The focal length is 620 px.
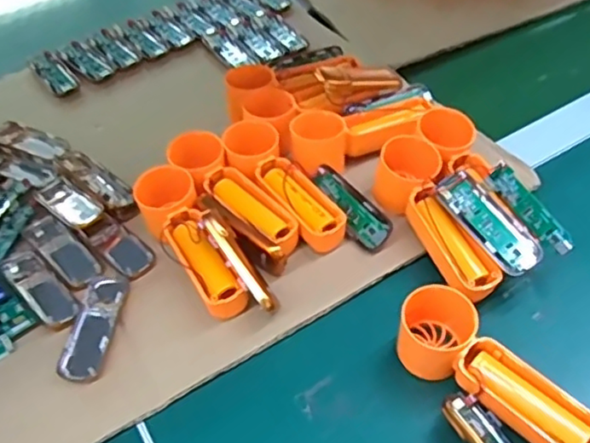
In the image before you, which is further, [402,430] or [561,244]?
[561,244]

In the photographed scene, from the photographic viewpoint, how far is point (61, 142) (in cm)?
55.4

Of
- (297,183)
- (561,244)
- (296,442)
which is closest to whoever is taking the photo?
(296,442)

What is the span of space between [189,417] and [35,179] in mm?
262

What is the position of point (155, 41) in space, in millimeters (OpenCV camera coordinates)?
(-148, -191, 655)

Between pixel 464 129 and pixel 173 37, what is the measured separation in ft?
1.11

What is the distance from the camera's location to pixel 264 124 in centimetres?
49.1

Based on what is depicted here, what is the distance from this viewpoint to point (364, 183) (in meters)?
0.49

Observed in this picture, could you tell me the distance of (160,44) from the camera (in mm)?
651

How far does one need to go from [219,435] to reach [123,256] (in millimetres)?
158

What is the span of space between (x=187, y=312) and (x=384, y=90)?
262 mm

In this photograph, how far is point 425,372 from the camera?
383 mm

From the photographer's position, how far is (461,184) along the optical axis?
42.9 cm

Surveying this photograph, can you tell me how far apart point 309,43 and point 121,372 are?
393 millimetres

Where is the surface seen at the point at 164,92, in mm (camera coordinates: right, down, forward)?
(-131, -129, 617)

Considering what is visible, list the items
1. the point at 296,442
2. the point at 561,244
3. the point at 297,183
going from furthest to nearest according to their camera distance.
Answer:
the point at 297,183 → the point at 561,244 → the point at 296,442

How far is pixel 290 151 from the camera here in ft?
1.62

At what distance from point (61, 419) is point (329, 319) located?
0.592 feet

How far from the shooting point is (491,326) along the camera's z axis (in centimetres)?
40.8

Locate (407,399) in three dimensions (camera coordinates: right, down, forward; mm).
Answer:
(69, 109, 377)

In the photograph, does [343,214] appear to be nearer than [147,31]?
Yes

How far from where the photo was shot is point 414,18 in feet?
2.22

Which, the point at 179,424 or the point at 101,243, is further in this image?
the point at 101,243
